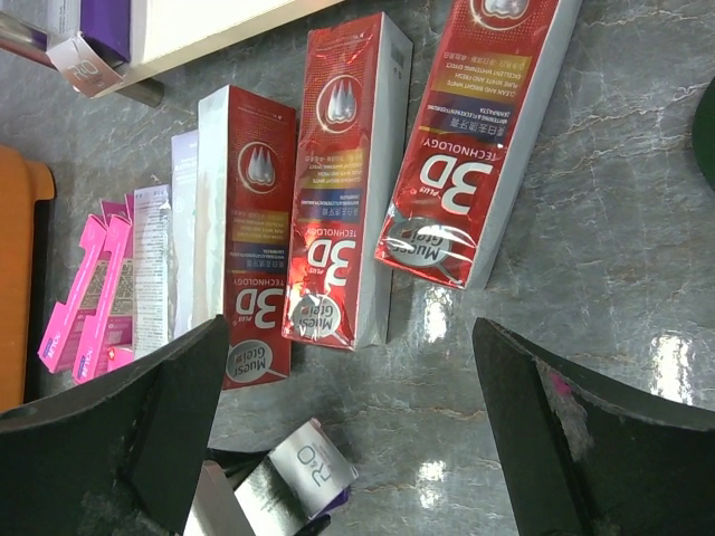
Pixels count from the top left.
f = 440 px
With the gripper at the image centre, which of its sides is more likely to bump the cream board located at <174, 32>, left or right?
Left

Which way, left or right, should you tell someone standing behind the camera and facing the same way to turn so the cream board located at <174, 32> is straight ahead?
Left

